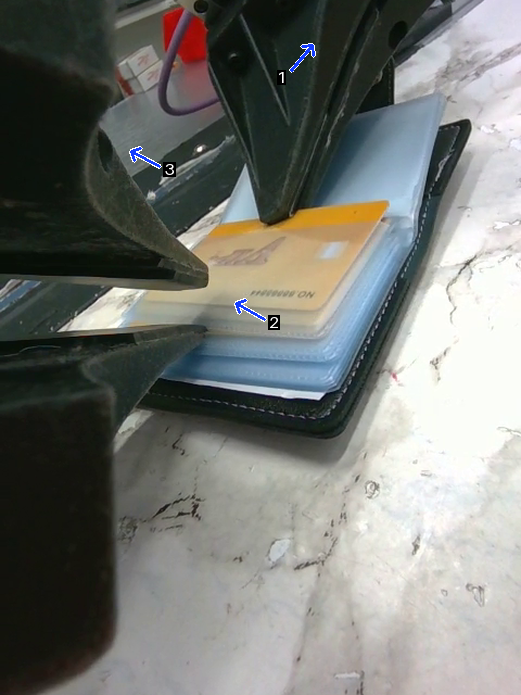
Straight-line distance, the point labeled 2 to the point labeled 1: 9.2 centimetres.
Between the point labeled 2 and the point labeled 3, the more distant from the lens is the point labeled 3.
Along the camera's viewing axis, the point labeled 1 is 15.4 centimetres out.
